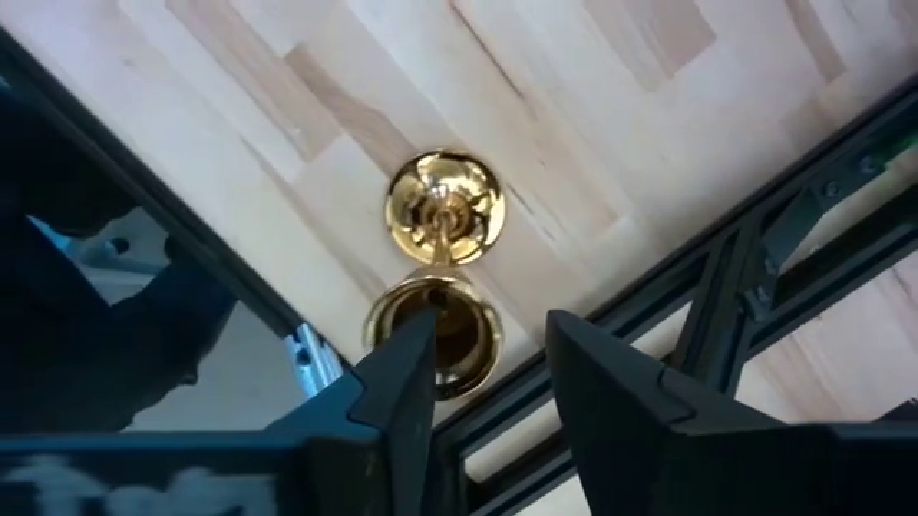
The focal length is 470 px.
- Please estimate the fingertips' distance from the gold candle stick holder at (446,208).
- 149 mm, roughly.
